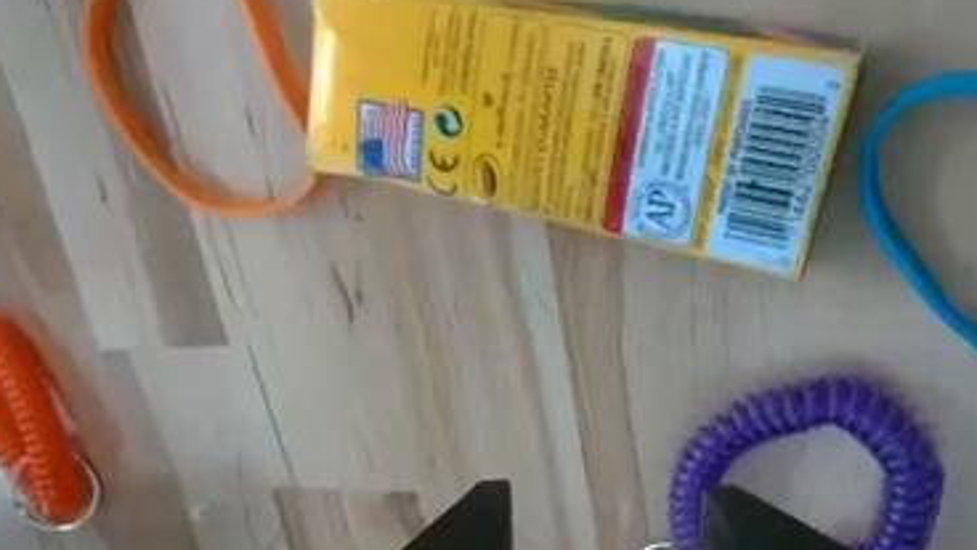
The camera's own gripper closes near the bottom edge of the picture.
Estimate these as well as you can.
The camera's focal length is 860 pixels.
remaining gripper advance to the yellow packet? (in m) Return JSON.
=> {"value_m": 0.056}
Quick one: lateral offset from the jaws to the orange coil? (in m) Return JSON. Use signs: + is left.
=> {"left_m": 0.148}
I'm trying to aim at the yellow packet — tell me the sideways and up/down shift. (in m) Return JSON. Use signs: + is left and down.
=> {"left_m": 0.000, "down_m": -0.047}
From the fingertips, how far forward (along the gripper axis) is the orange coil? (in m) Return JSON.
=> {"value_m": 0.123}
